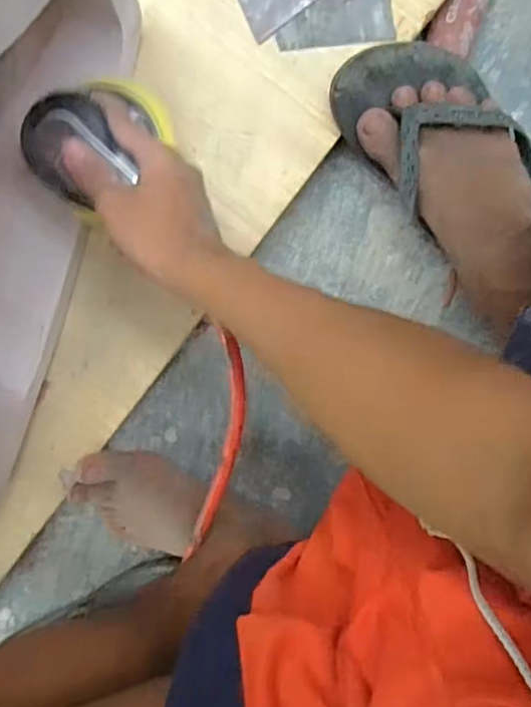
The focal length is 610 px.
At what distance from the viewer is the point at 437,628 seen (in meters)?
0.333

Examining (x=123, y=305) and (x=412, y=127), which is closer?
(x=412, y=127)

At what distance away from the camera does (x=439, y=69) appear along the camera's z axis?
487mm

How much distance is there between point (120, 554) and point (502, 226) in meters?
0.495

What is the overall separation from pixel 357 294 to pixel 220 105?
0.216m

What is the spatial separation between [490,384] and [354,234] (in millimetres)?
318

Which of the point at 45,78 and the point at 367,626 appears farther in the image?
the point at 45,78

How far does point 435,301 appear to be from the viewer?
0.578 meters

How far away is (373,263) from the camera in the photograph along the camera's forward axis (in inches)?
22.76

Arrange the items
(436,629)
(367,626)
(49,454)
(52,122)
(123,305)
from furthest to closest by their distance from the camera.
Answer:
(49,454) → (123,305) → (52,122) → (367,626) → (436,629)

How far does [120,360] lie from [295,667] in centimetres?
31.0

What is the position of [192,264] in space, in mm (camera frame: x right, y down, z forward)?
(-46, -56, 377)

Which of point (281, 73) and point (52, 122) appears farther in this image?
point (281, 73)

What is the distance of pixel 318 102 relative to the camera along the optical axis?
0.510 m

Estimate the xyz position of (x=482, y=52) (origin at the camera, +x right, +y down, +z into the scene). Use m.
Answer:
(0.194, -0.269, 0.528)

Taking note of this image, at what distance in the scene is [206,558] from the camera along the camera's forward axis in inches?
21.68

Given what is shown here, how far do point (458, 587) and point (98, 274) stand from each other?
39.1 cm

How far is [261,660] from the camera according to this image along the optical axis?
35.8 centimetres

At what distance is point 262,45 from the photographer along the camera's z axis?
1.670 feet

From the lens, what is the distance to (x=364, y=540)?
0.419m

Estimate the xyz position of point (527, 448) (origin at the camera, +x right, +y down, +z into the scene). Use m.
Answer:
(0.111, 0.040, 0.261)

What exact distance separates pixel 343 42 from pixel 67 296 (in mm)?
333

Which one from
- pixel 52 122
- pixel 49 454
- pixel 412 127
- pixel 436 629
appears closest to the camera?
pixel 436 629
